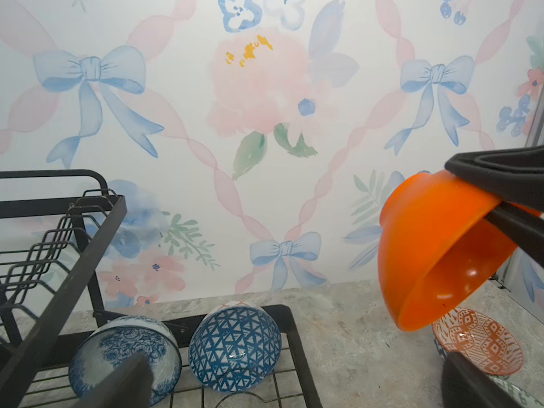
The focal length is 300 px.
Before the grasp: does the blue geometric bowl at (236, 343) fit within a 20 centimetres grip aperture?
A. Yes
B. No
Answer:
A. Yes
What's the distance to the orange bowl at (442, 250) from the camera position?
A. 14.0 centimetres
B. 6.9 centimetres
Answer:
A. 14.0 centimetres
